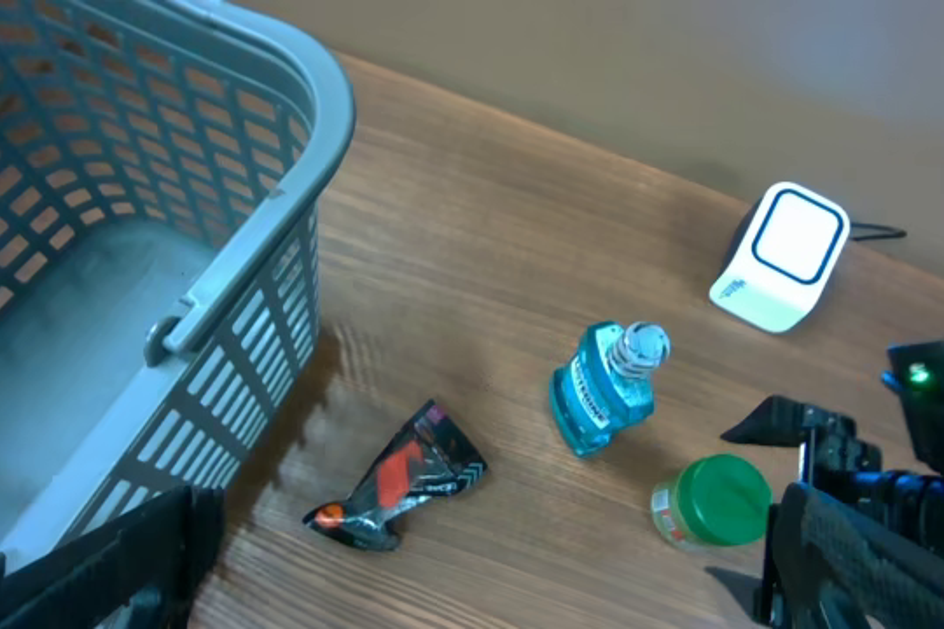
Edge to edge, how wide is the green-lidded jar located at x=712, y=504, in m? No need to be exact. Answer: roughly 0.09 metres
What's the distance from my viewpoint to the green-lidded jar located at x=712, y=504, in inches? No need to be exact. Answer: 16 inches.
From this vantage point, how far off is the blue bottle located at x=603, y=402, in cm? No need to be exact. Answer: About 41 centimetres.
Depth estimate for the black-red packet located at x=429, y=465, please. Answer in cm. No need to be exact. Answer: Approximately 46 centimetres.
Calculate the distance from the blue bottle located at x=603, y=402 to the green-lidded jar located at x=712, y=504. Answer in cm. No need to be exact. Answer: Roughly 11 centimetres.
